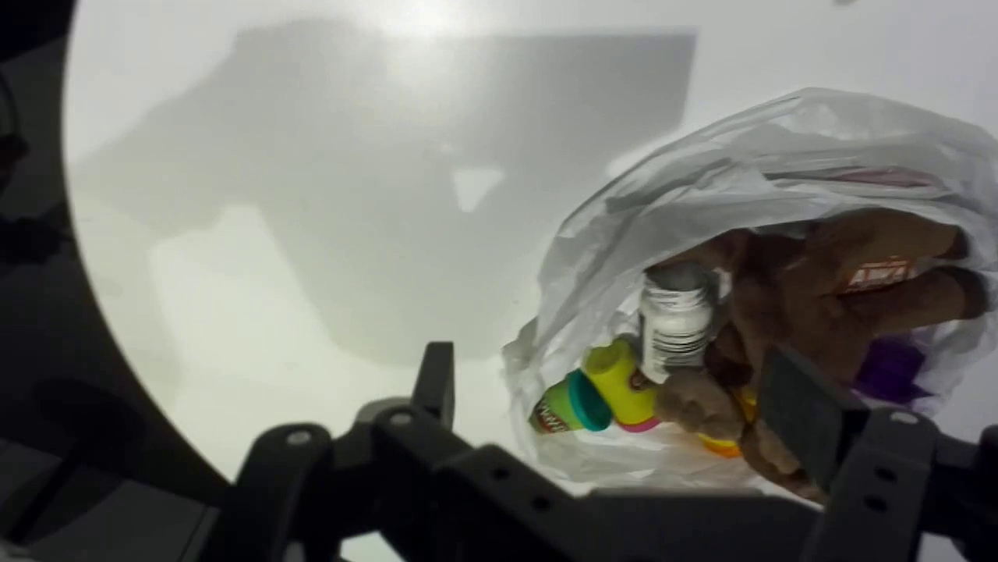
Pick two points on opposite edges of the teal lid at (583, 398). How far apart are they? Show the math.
Physical size ≈ 4.8 cm
Endpoints: (568, 375), (604, 429)
Size in pixels = √((604 - 568)² + (429 - 375)²) = 65 px
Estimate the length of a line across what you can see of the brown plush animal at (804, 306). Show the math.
Physical size ≈ 17.5 cm
Endpoints: (695, 432), (889, 210)
Size in pixels = √((889 - 695)² + (432 - 210)²) = 295 px
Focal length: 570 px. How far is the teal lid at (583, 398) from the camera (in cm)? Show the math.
Depth = focal length · physical size / size in pixels = 570 · 4.8 / 65 = 42.1 cm
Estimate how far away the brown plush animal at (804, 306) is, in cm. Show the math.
Depth = focal length · physical size / size in pixels = 570 · 17.5 / 295 = 33.8 cm
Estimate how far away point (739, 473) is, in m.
0.424
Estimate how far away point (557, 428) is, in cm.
44.3
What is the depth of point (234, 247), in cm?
41.8
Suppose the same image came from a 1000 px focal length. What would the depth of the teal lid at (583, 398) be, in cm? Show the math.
Depth = focal length · physical size / size in pixels = 1000 · 4.8 / 65 = 73.8 cm
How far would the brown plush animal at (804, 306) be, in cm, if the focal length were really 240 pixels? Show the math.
Depth = focal length · physical size / size in pixels = 240 · 17.5 / 295 = 14.2 cm
